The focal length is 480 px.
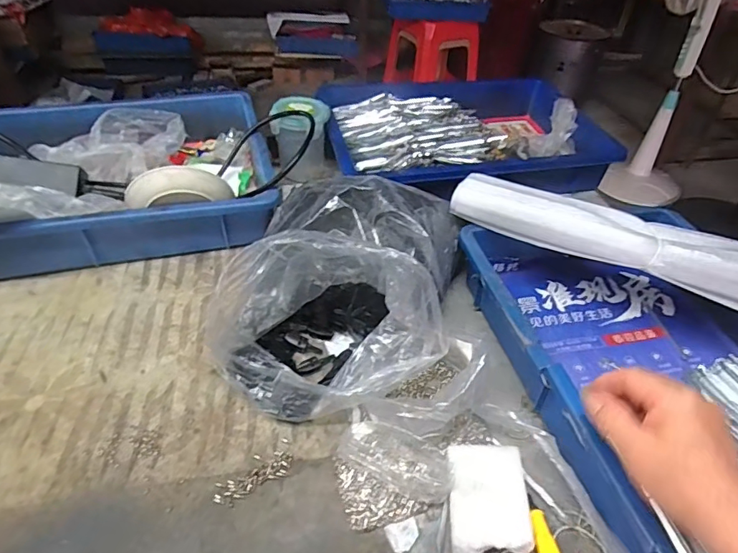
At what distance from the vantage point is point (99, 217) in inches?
20.86

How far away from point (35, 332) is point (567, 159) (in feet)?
2.324

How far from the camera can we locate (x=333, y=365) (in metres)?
0.490

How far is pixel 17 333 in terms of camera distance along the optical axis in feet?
1.653

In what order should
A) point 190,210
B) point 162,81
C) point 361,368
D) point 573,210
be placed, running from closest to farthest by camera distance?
point 361,368
point 573,210
point 190,210
point 162,81

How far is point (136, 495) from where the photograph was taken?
388 mm

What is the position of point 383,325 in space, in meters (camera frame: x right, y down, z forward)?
(0.014, 0.048, 0.472)

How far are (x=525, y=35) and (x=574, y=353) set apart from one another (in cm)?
206.0

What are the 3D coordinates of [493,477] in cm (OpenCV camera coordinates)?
(10.2, 16.4, 38.5)

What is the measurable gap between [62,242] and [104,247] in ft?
0.135

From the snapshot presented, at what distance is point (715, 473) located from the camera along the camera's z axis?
0.249 meters

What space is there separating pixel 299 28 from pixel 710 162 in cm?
185.5

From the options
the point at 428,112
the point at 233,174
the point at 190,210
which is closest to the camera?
the point at 190,210

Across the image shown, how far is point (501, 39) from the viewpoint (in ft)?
7.256

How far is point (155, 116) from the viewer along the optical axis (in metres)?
0.643

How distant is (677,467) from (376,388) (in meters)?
0.225

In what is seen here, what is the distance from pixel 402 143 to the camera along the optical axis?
663 millimetres

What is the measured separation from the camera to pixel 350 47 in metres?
2.116

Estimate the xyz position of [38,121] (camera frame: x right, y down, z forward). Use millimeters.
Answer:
(-433, -203, 660)

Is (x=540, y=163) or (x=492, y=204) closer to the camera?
(x=492, y=204)

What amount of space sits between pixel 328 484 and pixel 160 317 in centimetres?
26.9

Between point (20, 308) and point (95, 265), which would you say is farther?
point (95, 265)

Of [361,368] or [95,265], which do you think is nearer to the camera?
[361,368]
